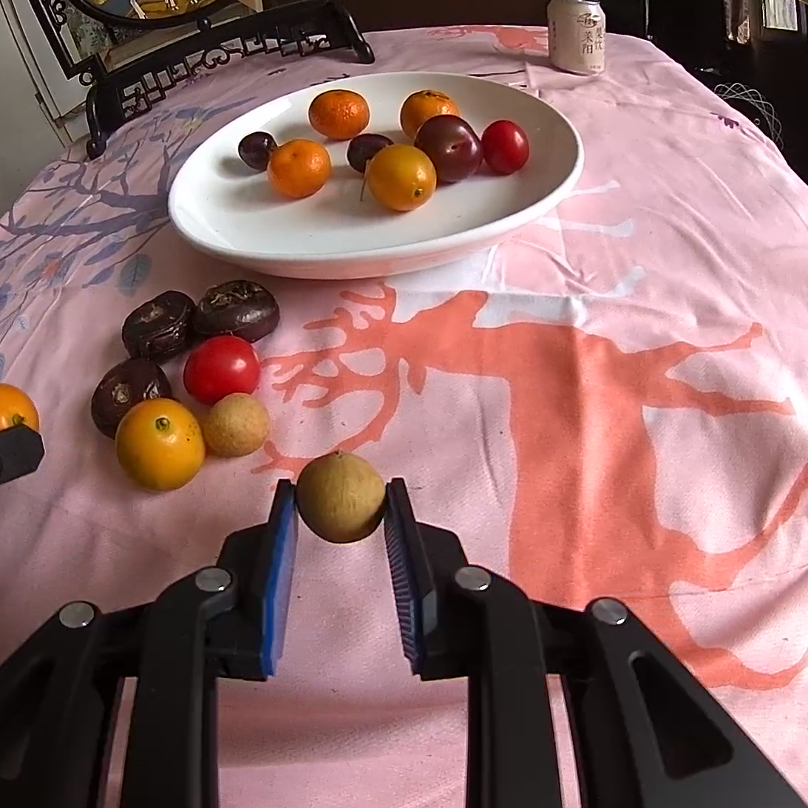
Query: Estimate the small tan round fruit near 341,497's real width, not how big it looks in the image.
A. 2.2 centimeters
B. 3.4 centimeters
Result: A
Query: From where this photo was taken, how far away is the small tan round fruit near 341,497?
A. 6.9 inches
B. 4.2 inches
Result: B
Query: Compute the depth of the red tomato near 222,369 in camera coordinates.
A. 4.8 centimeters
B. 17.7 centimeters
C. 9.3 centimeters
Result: B
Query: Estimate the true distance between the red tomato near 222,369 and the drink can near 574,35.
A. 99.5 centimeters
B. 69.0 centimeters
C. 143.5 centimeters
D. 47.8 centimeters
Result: D
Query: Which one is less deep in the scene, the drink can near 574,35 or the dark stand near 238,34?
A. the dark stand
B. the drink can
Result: B
